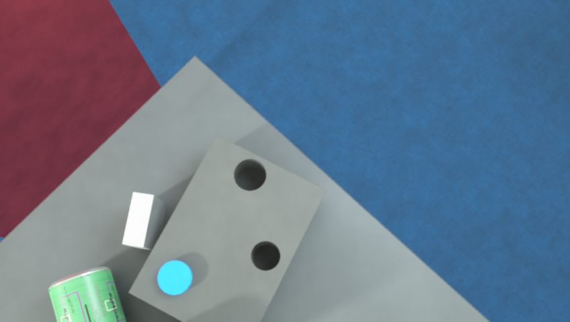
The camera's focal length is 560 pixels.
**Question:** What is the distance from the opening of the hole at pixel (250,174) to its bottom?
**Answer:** 2.2 inches

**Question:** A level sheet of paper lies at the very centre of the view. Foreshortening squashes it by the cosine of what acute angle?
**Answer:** 13°

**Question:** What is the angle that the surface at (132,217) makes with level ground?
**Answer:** 0°

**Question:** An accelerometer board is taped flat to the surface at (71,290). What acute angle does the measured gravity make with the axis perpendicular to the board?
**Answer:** 1°

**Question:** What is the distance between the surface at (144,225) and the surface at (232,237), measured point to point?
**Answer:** 4.1 inches

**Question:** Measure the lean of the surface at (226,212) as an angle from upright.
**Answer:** 90°

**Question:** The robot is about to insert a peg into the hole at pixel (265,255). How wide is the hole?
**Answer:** 1.4 inches

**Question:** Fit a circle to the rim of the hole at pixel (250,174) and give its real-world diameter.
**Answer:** 1.6 inches

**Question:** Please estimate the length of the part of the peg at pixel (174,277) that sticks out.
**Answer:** 0.3 inches

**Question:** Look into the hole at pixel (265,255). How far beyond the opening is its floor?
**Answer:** 2.2 inches

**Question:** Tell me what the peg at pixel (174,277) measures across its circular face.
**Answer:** 1.5 inches

